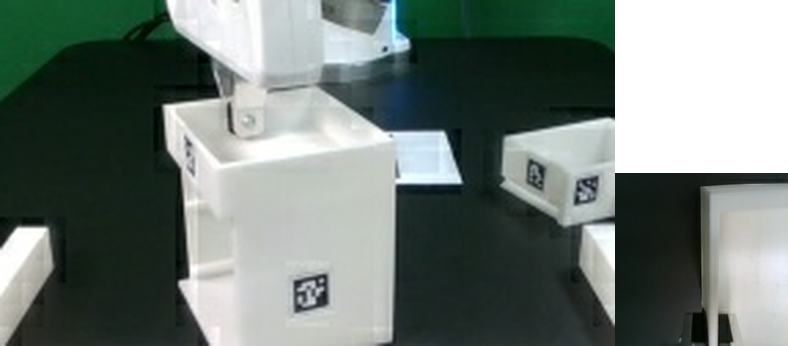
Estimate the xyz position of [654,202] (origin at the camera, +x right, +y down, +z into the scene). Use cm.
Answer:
(-6.3, -4.1, 16.0)

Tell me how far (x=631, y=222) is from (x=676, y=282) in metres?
0.075

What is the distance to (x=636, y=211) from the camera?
16.1 centimetres

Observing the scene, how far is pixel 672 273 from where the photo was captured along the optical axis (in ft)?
0.582

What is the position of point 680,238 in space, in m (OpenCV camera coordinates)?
(-0.031, -0.016, 0.169)

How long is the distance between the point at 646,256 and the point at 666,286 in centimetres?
3.6

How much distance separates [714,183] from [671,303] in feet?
0.378

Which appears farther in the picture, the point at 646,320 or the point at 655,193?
the point at 646,320

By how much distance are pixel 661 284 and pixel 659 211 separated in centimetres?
5.9

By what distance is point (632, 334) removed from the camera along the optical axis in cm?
19.3

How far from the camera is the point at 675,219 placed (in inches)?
6.49

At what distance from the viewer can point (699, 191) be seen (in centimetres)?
16.0

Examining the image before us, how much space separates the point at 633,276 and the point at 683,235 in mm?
80

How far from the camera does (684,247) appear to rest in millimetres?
172

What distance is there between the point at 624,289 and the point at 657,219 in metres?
0.080

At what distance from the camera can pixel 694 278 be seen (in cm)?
18.0

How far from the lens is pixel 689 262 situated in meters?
0.176

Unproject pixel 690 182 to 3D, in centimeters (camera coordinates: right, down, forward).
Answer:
(-1.5, -5.5, 15.8)

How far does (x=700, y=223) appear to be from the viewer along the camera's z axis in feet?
0.527
